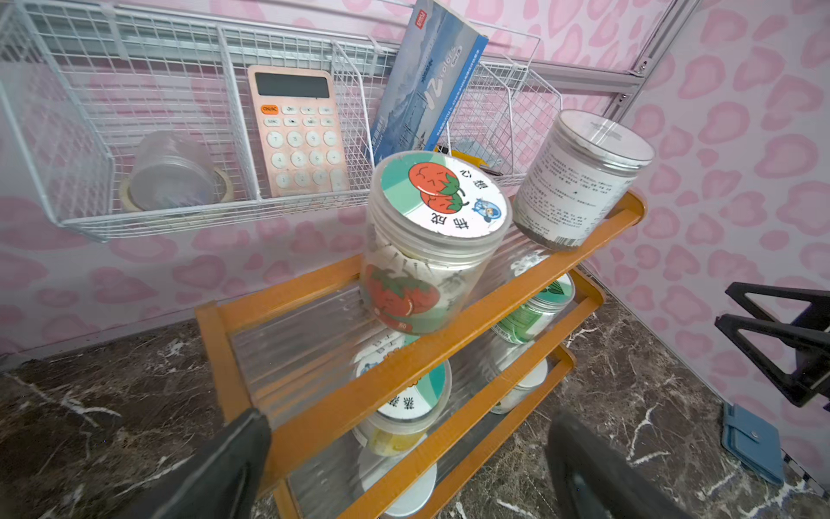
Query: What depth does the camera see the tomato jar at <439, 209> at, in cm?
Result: 15.4 centimetres.
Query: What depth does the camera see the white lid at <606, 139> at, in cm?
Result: 24.3 centimetres.
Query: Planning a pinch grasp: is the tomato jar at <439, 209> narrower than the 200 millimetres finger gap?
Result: Yes.
